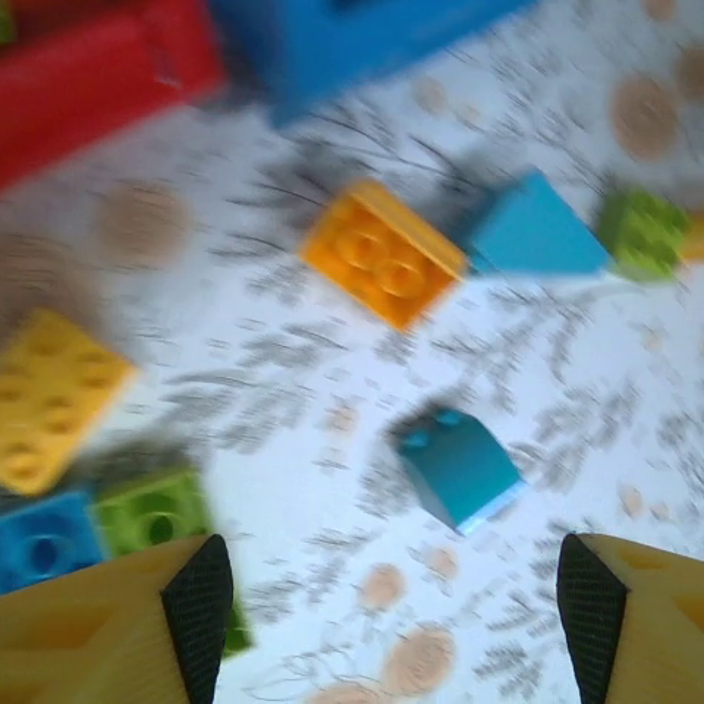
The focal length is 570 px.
Claim one: the blue brick seen at (44, 541) sits left of the lime green lego seen at (644, 228). Claim two: the blue brick seen at (44, 541) sits right of the lime green lego seen at (644, 228). Which claim is true, the second claim or the first claim?
The first claim

From the camera's viewpoint, would 'go right of the lime green lego seen at (644, 228)' be a good hint for finding the blue brick seen at (44, 541)?
No

